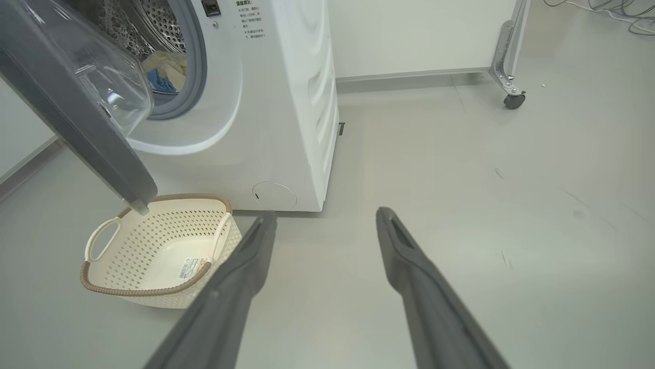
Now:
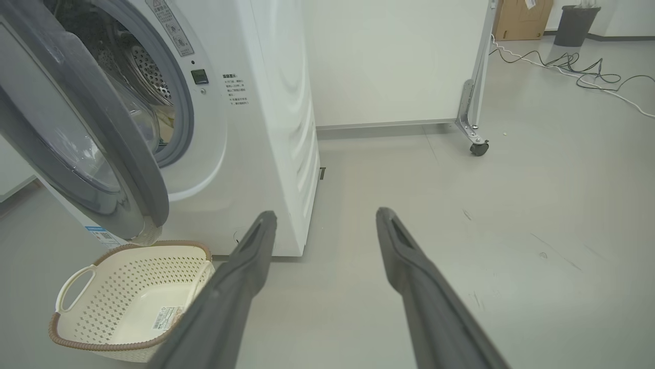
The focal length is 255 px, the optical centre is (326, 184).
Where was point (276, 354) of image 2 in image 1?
[297, 303]
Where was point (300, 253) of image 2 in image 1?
[319, 208]
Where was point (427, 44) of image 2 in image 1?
out of view
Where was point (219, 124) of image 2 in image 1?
[233, 65]
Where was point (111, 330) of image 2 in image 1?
[139, 279]
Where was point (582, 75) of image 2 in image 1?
[636, 19]
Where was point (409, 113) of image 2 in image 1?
[437, 62]
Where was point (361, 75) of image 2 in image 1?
[385, 16]
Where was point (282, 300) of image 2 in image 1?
[303, 253]
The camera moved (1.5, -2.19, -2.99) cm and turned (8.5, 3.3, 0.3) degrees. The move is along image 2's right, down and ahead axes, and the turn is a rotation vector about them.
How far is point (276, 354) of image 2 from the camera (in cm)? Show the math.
In image 1: (297, 303)
Lens distortion: small
Without the rotation = (297, 303) rotated by (-8.5, -3.3, -0.3) degrees = (280, 354)
Disparity in x = 280 − 276 = 4 px, too small to triangulate
Depth ≈ 50.4 cm
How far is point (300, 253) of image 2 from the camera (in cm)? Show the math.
In image 1: (319, 208)
Lens distortion: small
Without the rotation = (319, 208) rotated by (-8.5, -3.3, -0.3) degrees = (304, 247)
Disparity in y = 247 − 253 = -6 px, too small to triangulate
Depth ≈ 64.2 cm
